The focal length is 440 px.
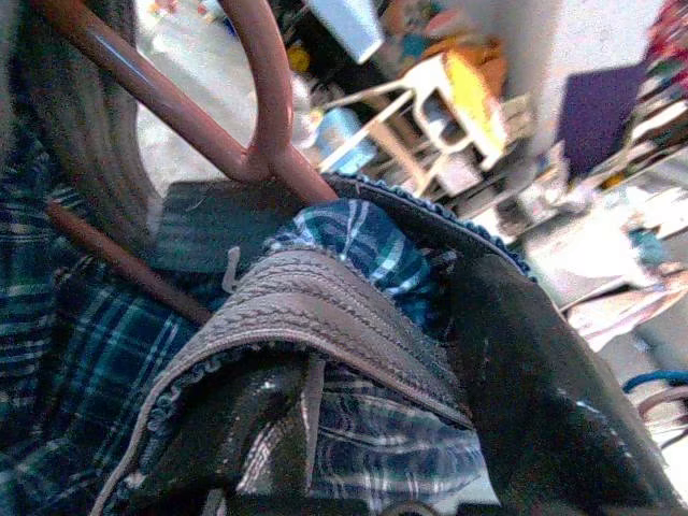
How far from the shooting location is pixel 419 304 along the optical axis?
10.0 centimetres

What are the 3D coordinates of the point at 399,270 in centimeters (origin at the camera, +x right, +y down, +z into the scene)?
(1.3, 0.4, 10.2)

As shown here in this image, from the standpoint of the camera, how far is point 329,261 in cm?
8.4

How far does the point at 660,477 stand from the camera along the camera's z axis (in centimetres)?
6.1

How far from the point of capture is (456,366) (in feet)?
0.28

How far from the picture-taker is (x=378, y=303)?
0.281ft

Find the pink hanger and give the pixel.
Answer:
(273, 118)

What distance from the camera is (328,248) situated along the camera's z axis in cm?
9.6

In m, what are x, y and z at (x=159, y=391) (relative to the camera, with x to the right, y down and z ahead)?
(-0.027, 0.020, 0.063)

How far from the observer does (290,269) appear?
3.11 inches

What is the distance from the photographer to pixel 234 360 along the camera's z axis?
61mm
